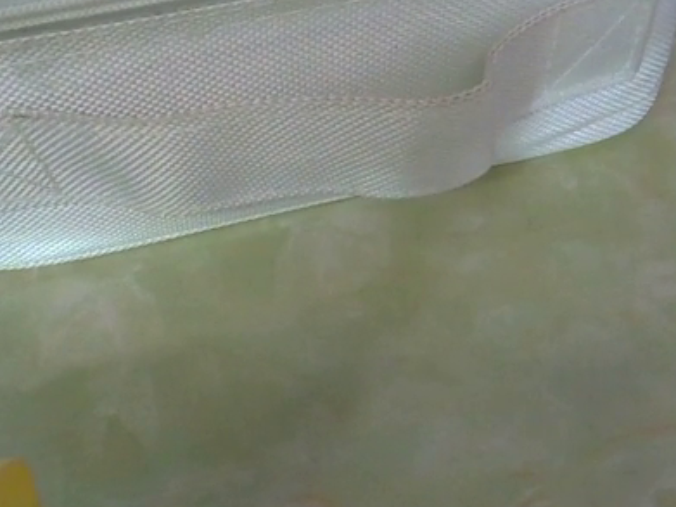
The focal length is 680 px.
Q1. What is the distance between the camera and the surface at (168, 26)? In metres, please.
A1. about 0.142 m

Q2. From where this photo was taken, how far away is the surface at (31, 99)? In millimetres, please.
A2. about 152 mm

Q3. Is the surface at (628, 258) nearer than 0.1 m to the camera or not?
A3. no

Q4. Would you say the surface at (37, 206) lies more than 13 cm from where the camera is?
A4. yes

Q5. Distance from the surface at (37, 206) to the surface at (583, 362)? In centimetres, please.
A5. about 14.8 cm

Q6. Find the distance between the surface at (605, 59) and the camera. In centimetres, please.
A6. about 18.0 cm

